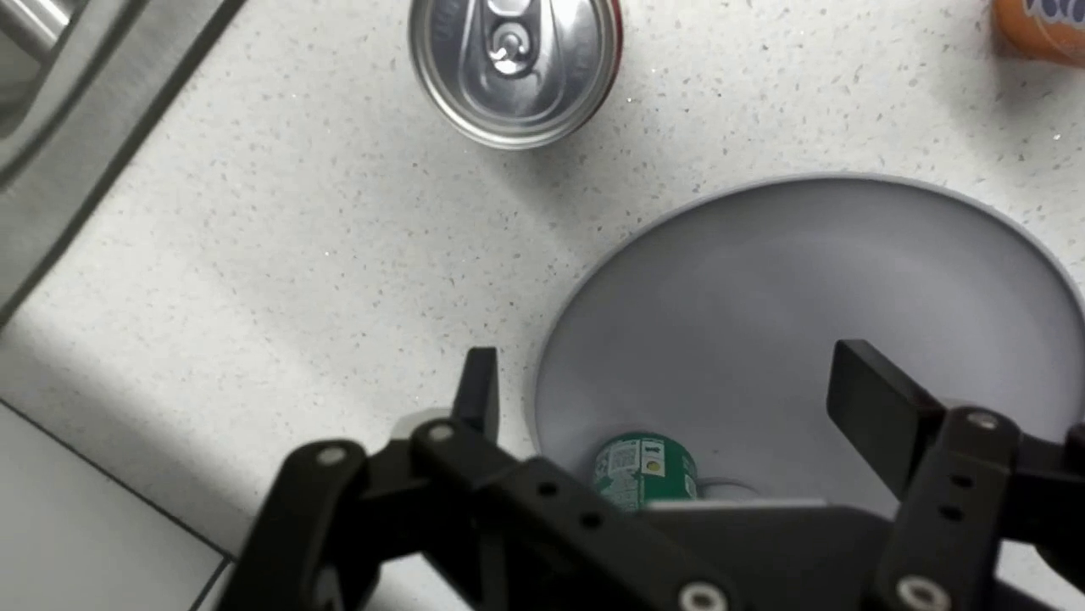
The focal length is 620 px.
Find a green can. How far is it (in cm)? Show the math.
Position in the image: (643, 470)
Edge pixels: (593, 478), (694, 460)
Apparent size = sqrt((694 - 593)^2 + (478 - 460)^2) = 103 px
Physical size: about 5.5 cm
Depth = focal length * physical size / apparent size = 620 * 5.5 / 103 = 33.1 cm
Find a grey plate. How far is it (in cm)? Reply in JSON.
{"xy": [764, 297], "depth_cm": 29.3}
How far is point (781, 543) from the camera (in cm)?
8.6
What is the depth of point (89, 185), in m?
0.309
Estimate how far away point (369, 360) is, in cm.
34.2
